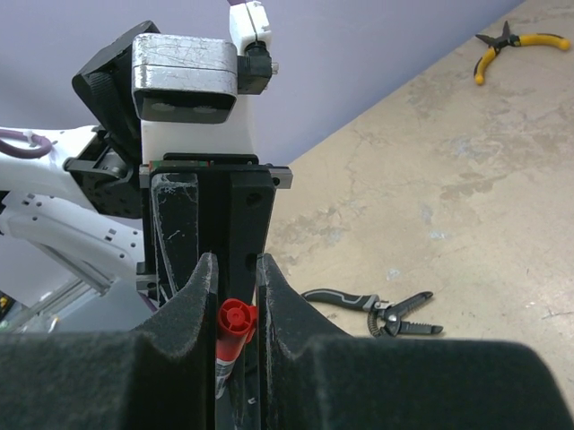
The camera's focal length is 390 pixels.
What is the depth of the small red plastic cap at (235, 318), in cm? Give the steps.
Actual size ≈ 1.1 cm
Opposite edges: (229, 333), (243, 303)
Apparent size = √((243 − 229)² + (333 − 303)²) = 33 px
Depth = focal length × actual size ÷ apparent size = 390 × 1.1 ÷ 33 = 13.0 cm
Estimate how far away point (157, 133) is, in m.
0.189
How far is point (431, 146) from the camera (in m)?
0.559
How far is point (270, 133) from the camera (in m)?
0.713
